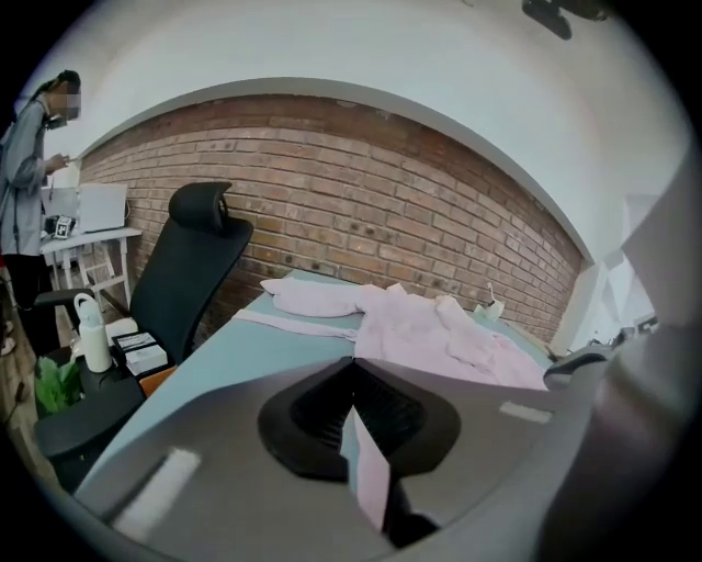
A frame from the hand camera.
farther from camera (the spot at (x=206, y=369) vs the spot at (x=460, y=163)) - the spot at (x=460, y=163)
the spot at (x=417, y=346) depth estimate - 29.7 cm
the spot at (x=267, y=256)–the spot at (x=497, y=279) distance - 107.1 cm
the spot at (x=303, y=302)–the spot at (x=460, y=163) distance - 79.6 cm
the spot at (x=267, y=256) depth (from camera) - 61.3 cm
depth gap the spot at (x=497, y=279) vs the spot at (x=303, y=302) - 30.3 cm
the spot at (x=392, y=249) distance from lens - 62.2 cm
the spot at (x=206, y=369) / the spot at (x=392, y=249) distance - 62.1 cm
